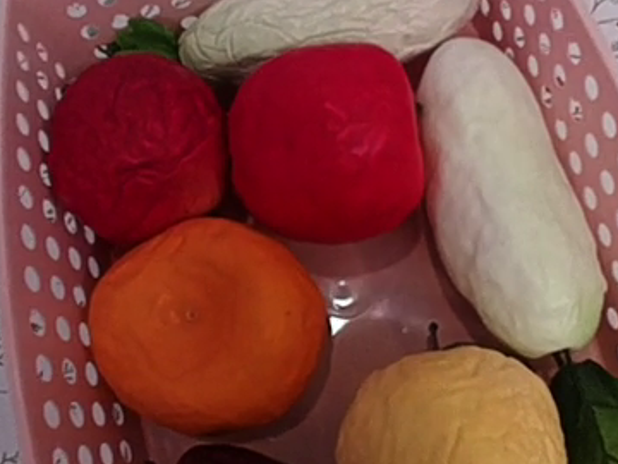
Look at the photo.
Find the distance between the surface at (277, 128) and the camera. Give it in inches. Answer in JSON. -> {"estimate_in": 7.3}
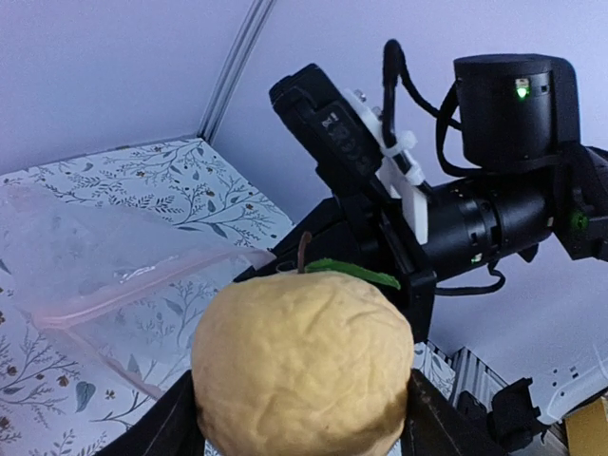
Find the distance between the surface at (523, 427) and the camera. Give it in inches. Answer in JSON. -> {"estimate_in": 11.1}
